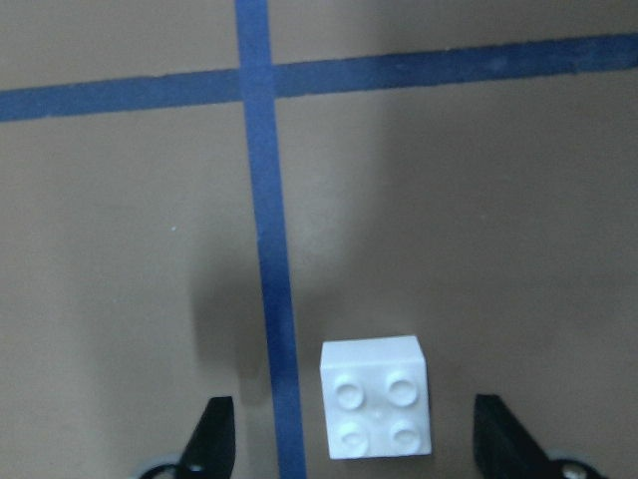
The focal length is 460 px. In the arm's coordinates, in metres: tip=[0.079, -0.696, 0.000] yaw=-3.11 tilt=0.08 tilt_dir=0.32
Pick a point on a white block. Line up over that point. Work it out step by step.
White block: pixel (373, 378)
Where the gripper would land: (357, 407)
Gap right in the image ~ 0.006 m
Gap up in the image ~ 0.018 m
Image right, in the arm's axes = (cos(yaw), sin(yaw)) = (cos(-3.11), sin(-3.11)) = (-1.000, -0.032)
Image up, in the arm's axes = (-sin(yaw), cos(yaw)) = (0.032, -1.000)
Move = gap right * image right + gap up * image up = 0.006 * (-1.000, -0.032) + 0.018 * (0.032, -1.000) = (-0.005, -0.018) m
Goal = tip + move = (0.079, -0.696) + (-0.005, -0.018) = (0.074, -0.714) m
Length of the move = sqrt((-0.005)**2 + (-0.018)**2) = 0.019 m
Lined up before the move (within 0.02 m)? 0.019 < 0.02, so yes
